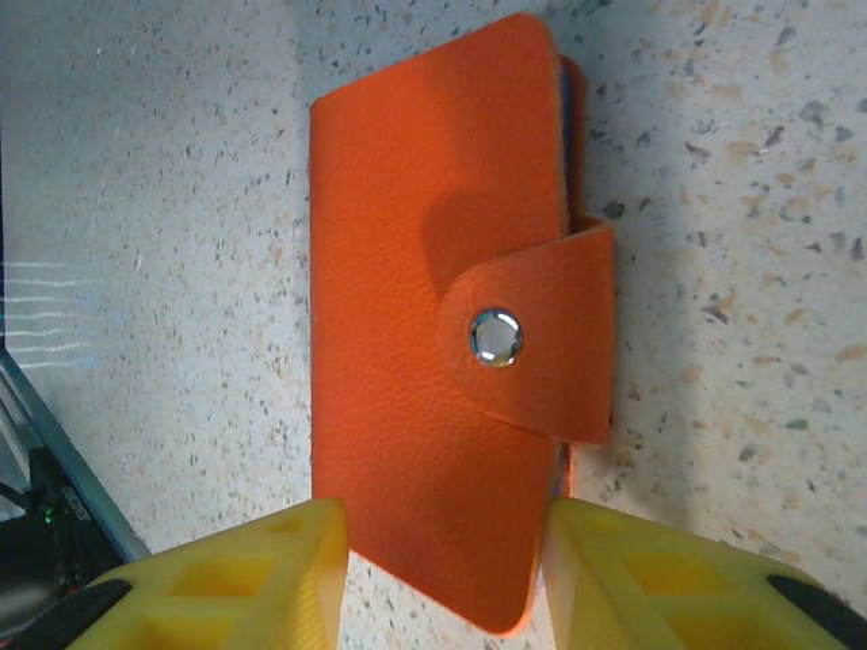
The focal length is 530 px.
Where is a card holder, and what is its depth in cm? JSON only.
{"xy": [453, 230], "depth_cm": 9.6}
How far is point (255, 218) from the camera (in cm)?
17.4
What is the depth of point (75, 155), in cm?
30.7
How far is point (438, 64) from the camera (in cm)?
9.4
